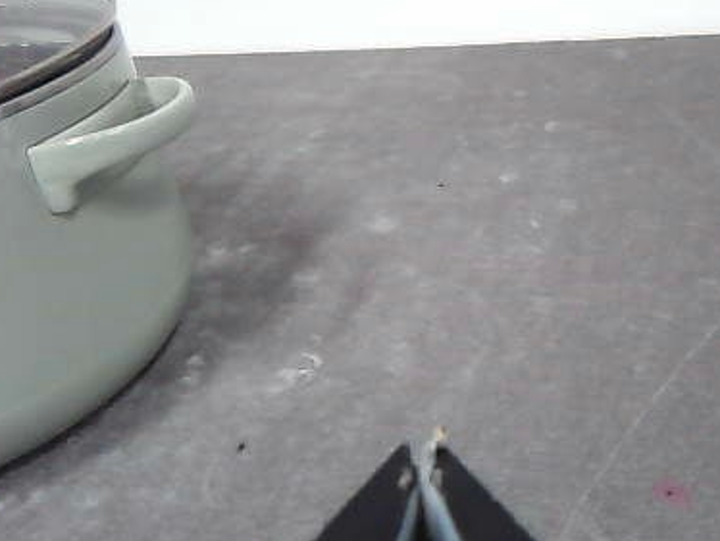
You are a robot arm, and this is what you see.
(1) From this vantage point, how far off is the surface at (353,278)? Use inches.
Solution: 17.3in
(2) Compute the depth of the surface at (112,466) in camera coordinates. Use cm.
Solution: 33.9cm
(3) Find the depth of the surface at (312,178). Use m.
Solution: 0.559m
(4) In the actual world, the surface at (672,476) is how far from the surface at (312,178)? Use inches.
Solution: 12.9in
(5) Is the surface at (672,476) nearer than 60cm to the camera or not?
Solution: yes
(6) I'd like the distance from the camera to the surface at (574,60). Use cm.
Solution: 69.2cm
